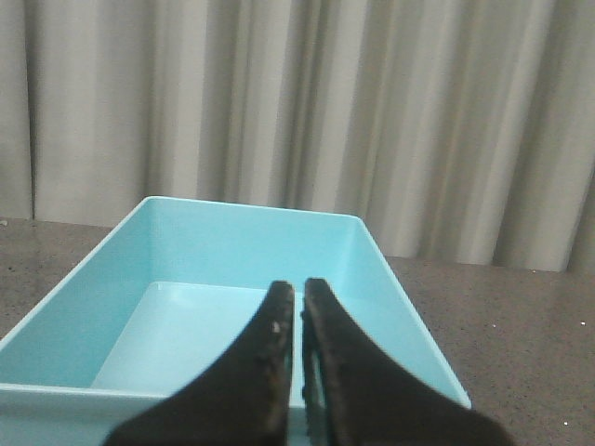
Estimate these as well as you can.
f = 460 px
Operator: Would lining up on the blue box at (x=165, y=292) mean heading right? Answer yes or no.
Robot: no
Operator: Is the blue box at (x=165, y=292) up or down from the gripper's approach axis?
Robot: down
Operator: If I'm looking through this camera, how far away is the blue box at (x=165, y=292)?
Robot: 50.0 cm
